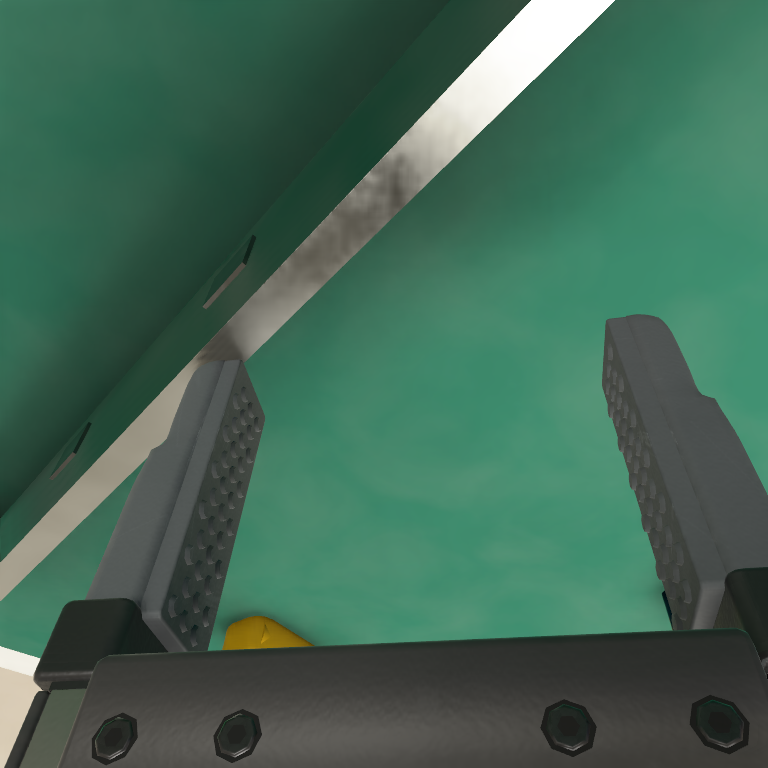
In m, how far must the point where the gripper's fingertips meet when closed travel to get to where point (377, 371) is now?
0.063

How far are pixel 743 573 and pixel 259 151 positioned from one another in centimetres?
12.6

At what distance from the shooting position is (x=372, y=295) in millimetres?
175

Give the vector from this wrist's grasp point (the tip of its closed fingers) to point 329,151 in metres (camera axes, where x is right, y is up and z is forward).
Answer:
(-0.019, 0.046, 0.009)

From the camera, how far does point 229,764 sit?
62 mm

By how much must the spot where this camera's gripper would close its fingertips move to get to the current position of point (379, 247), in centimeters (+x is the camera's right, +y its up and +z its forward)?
(-0.9, 3.2, 3.5)

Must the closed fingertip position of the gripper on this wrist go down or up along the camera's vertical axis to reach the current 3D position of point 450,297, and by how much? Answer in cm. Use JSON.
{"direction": "up", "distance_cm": 2.0}

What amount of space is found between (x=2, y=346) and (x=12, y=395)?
2.0 centimetres

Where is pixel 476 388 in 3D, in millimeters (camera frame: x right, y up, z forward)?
(27, -1, 195)

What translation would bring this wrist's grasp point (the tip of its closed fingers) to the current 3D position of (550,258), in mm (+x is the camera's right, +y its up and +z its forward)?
(34, 29, 35)

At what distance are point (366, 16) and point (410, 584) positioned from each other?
207 millimetres

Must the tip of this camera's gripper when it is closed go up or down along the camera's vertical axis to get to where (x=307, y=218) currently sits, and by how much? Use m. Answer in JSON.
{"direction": "up", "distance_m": 0.028}

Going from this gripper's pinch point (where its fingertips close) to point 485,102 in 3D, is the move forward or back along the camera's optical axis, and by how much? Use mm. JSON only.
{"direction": "back", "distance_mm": 34}

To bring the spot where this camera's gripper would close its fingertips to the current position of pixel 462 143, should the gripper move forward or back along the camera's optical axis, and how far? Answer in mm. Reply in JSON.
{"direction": "back", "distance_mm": 30}

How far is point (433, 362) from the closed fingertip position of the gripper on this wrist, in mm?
60

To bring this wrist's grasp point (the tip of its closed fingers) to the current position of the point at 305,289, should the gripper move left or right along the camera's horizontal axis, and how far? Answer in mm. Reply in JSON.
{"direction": "left", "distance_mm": 22}

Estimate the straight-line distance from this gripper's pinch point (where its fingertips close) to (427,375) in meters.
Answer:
0.063

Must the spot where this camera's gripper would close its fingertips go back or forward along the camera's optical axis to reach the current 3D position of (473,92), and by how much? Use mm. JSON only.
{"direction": "back", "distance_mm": 35}

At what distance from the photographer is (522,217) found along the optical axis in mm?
158

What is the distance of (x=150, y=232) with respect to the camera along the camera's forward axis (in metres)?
0.165
